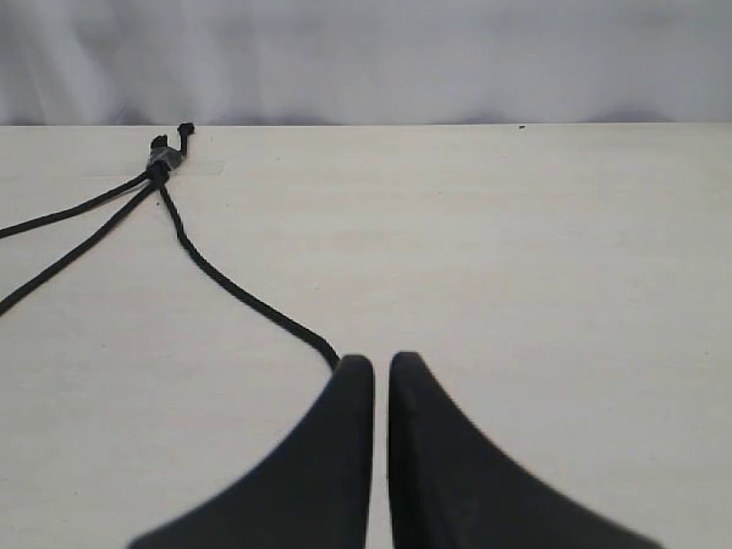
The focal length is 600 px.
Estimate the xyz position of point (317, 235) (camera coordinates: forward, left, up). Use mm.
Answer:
(510, 42, 33)

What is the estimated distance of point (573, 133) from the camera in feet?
2.209

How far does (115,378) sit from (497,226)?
0.321m

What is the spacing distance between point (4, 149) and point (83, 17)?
6.59 inches

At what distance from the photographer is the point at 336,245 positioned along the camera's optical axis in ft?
1.633

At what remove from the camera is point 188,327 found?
16.45 inches

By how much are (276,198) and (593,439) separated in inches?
13.60

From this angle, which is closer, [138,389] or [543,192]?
[138,389]

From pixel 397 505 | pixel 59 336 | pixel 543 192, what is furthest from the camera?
pixel 543 192

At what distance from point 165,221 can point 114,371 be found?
7.13 inches

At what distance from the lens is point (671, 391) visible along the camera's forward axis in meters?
0.367

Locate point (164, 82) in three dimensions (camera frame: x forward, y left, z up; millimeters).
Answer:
(683, 230, 219)

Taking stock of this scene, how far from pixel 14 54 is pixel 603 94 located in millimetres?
661

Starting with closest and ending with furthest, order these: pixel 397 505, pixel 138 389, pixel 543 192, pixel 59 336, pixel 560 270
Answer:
pixel 397 505
pixel 138 389
pixel 59 336
pixel 560 270
pixel 543 192

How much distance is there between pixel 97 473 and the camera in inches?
12.78

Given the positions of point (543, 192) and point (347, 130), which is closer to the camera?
point (543, 192)

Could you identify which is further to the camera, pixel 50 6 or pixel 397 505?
pixel 50 6

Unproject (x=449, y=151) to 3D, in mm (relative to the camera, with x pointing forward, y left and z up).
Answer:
(644, -89, 133)

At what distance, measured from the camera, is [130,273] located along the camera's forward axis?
1.537 ft

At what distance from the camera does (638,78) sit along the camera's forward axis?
2.203ft

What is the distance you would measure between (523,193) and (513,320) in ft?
0.615

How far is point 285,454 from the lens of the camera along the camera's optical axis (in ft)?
0.260

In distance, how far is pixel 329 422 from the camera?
0.290ft
